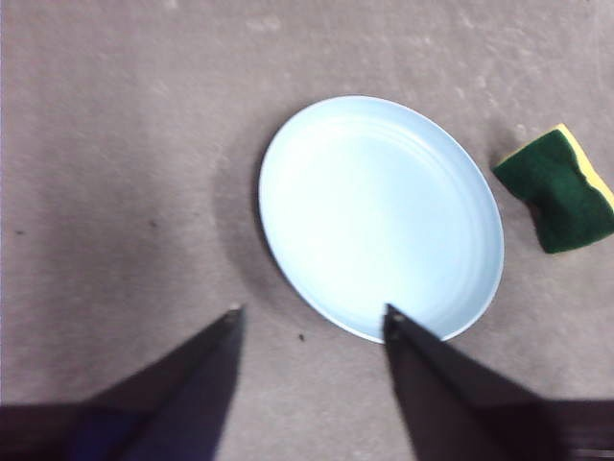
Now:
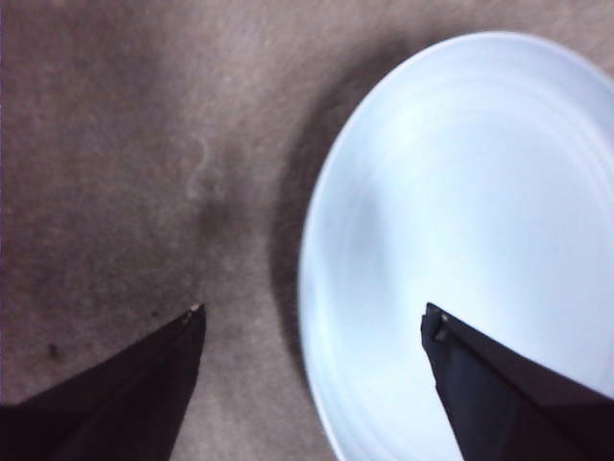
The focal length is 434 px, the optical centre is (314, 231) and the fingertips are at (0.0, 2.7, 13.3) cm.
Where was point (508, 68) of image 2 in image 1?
[373, 114]
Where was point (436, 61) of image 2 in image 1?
[328, 108]
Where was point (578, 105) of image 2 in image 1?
[417, 133]
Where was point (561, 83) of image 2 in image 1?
[405, 122]
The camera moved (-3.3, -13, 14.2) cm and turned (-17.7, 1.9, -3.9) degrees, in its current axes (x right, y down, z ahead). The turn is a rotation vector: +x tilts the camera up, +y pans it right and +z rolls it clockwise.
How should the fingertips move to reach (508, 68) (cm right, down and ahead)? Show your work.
Match in image 1: (373, 114)
Lens distortion: small
With the camera's turn undone = (373, 114) rotated by (17.7, -1.9, 3.9) degrees = (380, -43)
Disparity in x = 380 - 508 = -128 px
Pixels from centre = 380 - 314 = 66 px
Depth = (focal length * move right - pixels from centre * move ahead) / disparity = (434 * (-3.3) - 66 * 14.2) / (-128) = (-1432.2 - 937.2) / (-128) = -2369.4 / (-128) = 18.5 cm
Right of the camera = (x - centre x) * depth / focal length = (508 - 314) * 18.5 / 434 = 8.3 cm
Down from the camera = (y - centre y) * depth / focal length = (68 - 231) * 18.5 / 434 = -6.9 cm
Offset = (right, down, depth) - fingertips = (8.3, -6.9, 18.5) - (0.0, 2.7, 13.3) = (8.3, -9.6, 5.2) cm
Between the fingers? no
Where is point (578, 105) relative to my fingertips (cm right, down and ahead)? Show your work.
Match in image 1: (417, 133)
Lens distortion: small
With the camera's turn undone = (417, 133) rotated by (17.7, -1.9, 3.9) degrees = (426, -14)
Disparity in x = 426 - 578 = -152 px
Pixels from centre = 426 - 314 = 112 px
Depth = (focal length * move right - pixels from centre * move ahead) / disparity = (434 * (-3.3) - 112 * 14.2) / (-152) = (-1432.2 - 1590.4) / (-152) = -3022.6 / (-152) = 19.9 cm
Right of the camera = (x - centre x) * depth / focal length = (578 - 314) * 19.9 / 434 = 12.1 cm
Down from the camera = (y - centre y) * depth / focal length = (105 - 231) * 19.9 / 434 = -5.8 cm
Offset = (right, down, depth) - fingertips = (12.1, -5.8, 19.9) - (0.0, 2.7, 13.3) = (12.1, -8.5, 6.6) cm
Between the fingers? no
